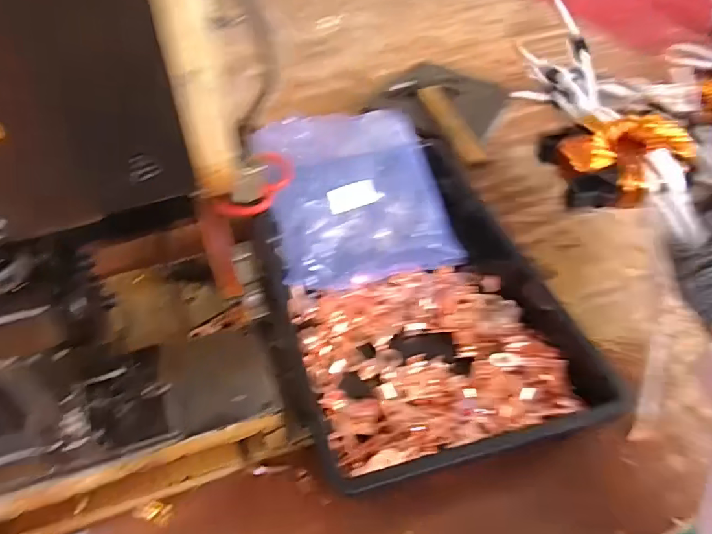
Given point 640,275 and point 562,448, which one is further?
point 640,275

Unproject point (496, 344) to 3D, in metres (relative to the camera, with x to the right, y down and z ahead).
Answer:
(0.129, 0.072, 0.488)

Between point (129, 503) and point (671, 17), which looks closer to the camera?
point (129, 503)

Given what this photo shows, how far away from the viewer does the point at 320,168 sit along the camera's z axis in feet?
1.888

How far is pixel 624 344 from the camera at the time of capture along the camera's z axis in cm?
52.0

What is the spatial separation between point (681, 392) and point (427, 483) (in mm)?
247

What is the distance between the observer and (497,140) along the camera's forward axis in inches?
28.71

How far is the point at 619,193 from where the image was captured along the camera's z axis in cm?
52.7

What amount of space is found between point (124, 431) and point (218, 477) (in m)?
0.102

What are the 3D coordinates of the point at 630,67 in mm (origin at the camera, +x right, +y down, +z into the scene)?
(449, -328, 884)

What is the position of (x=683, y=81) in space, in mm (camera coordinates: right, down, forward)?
(422, -240, 701)

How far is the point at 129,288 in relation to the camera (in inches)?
20.11

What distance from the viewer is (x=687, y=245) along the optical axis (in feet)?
1.570

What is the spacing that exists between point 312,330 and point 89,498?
0.793 feet

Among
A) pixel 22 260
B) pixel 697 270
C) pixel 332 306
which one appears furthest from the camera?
pixel 332 306

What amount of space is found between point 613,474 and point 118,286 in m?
0.484

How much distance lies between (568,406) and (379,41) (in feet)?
2.299

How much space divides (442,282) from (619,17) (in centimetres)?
84.5

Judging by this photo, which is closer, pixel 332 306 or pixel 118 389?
pixel 118 389

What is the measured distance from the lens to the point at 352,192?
0.553 metres

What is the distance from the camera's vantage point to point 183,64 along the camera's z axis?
18.4 cm

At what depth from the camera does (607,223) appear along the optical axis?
639mm

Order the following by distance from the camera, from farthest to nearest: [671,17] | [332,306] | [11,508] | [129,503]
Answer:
[671,17] → [332,306] → [129,503] → [11,508]
